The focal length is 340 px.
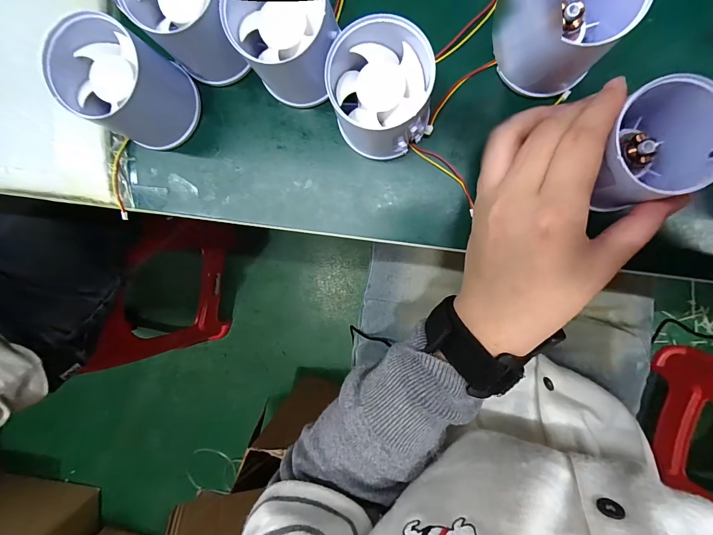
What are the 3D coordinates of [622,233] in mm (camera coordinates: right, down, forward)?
(129, -17, 163)

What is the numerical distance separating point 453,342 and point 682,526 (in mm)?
148

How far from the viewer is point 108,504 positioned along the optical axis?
1.092m

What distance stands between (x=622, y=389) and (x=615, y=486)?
0.723 feet

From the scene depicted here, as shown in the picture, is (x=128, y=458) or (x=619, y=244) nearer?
(x=619, y=244)

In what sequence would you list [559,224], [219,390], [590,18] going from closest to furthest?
[559,224], [590,18], [219,390]

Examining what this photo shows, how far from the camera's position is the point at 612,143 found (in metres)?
0.151

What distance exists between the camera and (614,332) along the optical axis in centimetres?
37.1

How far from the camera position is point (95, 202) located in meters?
0.228

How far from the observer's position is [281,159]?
219 mm

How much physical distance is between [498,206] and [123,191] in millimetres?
230

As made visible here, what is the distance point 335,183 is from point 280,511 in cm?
20.3

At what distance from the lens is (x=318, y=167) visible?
217 mm

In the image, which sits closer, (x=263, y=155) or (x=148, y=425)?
(x=263, y=155)

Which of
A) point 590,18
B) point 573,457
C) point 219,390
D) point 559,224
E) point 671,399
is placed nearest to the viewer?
point 559,224

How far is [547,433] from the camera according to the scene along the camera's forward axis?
0.295 meters

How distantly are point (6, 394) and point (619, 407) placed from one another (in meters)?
0.708

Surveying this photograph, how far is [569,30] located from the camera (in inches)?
6.64

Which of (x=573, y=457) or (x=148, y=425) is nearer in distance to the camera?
(x=573, y=457)

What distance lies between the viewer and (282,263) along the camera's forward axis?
0.970m

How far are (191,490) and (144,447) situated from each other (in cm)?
20.3

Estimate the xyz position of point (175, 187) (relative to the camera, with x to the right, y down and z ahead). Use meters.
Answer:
(-0.117, -0.052, 0.225)

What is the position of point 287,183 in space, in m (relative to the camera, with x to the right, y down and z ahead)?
(-0.044, -0.053, 0.220)
